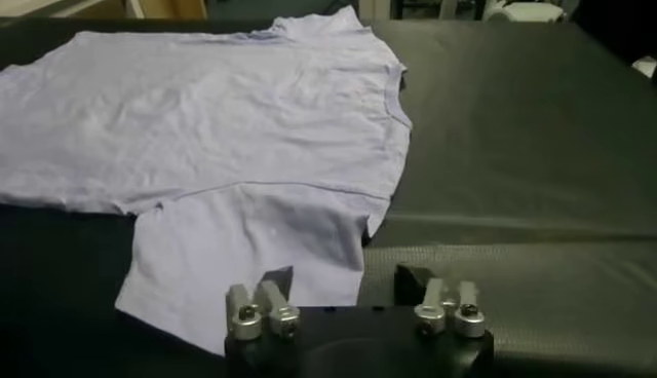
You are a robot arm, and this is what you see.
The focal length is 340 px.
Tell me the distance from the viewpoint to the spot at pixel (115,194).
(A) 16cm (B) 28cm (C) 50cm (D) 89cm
B
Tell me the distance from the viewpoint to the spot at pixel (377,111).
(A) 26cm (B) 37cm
B
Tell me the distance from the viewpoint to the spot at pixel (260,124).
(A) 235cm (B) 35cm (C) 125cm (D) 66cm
B
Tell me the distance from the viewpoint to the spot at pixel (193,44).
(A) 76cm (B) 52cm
B
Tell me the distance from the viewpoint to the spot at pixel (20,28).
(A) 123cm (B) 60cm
B
